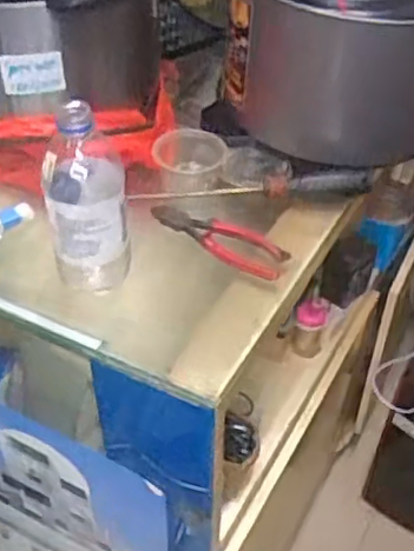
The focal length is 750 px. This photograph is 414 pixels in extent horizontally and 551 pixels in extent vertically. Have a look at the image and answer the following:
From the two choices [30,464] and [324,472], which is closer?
[30,464]

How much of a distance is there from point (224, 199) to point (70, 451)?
1.077 feet

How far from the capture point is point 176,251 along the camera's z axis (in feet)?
2.773

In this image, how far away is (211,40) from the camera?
3.722 feet

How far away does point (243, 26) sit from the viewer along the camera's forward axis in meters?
0.814

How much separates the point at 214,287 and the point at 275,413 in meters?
0.274

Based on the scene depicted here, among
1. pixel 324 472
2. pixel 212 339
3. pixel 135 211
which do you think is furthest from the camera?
pixel 324 472

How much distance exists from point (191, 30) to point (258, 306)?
23.53 inches

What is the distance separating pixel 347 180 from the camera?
815 mm

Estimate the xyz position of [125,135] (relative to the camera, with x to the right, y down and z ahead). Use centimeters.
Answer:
(-8.8, -15.0, 82.1)

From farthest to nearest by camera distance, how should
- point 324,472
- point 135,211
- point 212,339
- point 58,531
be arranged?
1. point 324,472
2. point 58,531
3. point 135,211
4. point 212,339

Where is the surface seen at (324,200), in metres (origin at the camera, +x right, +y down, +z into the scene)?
(0.127, -0.079, 0.814)

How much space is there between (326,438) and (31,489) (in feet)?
2.661

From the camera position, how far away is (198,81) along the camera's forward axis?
1.198m

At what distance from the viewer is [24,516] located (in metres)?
1.046

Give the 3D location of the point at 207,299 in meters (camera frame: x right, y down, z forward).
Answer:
(0.000, 0.029, 0.860)

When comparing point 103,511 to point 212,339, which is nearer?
point 212,339

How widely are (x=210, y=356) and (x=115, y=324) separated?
0.584 feet

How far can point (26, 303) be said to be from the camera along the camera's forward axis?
825 mm

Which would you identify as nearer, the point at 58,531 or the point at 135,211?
the point at 135,211

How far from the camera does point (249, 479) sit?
3.269 ft

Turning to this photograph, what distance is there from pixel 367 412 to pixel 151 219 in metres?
0.964

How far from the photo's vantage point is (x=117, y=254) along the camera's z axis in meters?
0.691
